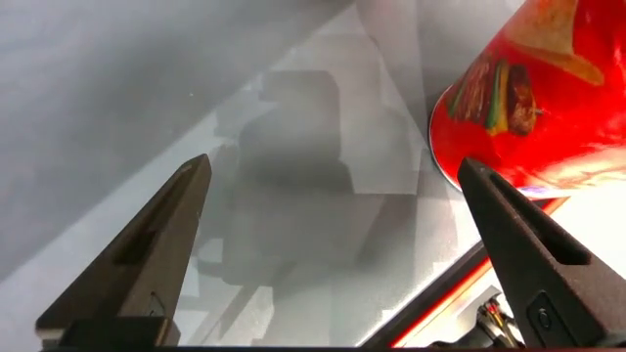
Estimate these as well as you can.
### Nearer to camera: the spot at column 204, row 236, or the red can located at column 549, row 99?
red can located at column 549, row 99

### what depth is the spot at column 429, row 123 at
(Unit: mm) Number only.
168

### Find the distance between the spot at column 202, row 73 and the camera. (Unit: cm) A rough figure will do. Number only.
19

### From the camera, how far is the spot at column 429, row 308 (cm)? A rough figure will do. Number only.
15

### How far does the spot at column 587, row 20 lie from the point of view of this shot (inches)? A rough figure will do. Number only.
3

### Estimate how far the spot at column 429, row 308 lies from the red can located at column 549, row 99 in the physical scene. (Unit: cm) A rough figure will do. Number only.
11

